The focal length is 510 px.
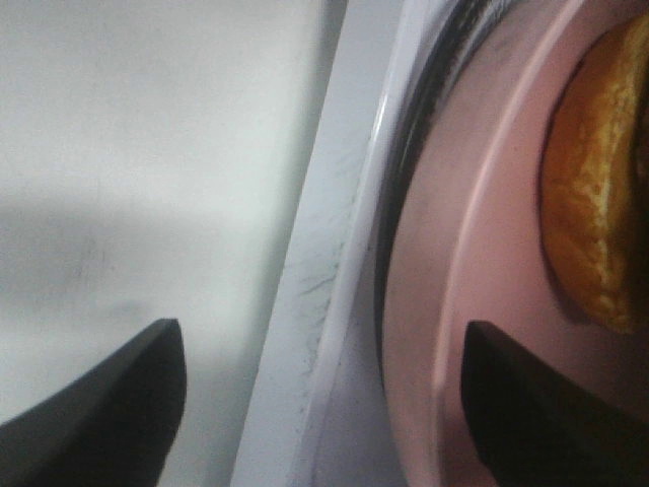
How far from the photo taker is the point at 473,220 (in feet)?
0.311

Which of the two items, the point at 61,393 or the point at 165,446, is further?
the point at 165,446

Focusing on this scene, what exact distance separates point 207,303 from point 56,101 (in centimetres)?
7.4

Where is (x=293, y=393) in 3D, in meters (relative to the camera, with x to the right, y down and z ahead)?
(-0.008, 0.046, 0.138)

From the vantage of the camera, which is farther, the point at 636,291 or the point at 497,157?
the point at 636,291

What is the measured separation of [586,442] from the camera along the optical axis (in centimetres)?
7.2

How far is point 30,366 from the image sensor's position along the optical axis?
14.1 centimetres

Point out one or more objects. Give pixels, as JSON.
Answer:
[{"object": "pink plate", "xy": [456, 303]}]

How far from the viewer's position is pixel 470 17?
132mm

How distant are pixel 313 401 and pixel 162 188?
0.249 ft

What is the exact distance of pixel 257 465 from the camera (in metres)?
0.144

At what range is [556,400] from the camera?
8.4cm

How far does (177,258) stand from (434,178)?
89mm

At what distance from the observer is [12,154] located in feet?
0.427

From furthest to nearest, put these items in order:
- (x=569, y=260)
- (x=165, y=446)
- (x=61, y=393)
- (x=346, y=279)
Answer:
(x=569, y=260) > (x=346, y=279) > (x=165, y=446) > (x=61, y=393)

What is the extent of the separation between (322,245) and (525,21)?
7.2 cm

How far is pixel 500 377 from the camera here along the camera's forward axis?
0.100 m

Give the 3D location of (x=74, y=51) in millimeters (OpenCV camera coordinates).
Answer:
(-65, -45, 133)
